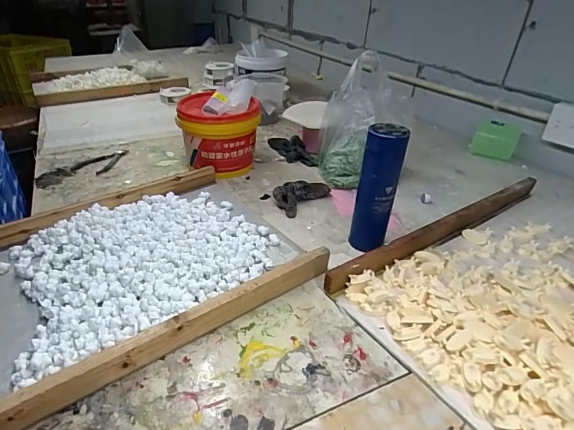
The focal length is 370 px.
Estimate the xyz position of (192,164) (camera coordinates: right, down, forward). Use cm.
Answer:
(-23.8, -12.5, 91.0)

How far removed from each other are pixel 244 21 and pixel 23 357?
81.33 inches

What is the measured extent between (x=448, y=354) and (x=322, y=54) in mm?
1516

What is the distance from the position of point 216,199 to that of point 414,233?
395 mm

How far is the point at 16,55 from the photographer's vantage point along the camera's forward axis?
1869 mm

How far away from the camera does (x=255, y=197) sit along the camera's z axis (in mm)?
843

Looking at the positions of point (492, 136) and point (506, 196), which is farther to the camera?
point (492, 136)

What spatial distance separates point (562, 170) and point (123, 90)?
1.374 metres

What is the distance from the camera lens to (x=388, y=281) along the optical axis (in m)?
0.618

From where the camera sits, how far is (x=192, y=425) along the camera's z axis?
418 millimetres

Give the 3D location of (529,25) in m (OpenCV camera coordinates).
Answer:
(0.606, -0.480, 1.008)

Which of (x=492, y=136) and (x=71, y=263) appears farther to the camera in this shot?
(x=492, y=136)

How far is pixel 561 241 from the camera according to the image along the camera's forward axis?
28.99 inches

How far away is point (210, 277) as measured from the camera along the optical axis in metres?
0.579

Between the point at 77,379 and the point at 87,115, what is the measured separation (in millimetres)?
1046

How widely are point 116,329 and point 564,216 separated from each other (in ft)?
2.922

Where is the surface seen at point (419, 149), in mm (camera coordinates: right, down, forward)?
(362, -180, 1074)

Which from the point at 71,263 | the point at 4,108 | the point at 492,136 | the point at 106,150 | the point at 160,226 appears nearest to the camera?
the point at 71,263

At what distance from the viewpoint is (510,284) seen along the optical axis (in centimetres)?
62.4

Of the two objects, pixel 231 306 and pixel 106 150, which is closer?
pixel 231 306

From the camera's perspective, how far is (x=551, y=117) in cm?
98.3

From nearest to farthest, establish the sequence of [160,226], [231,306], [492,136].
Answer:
[231,306] → [160,226] → [492,136]

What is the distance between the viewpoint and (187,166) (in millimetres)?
929
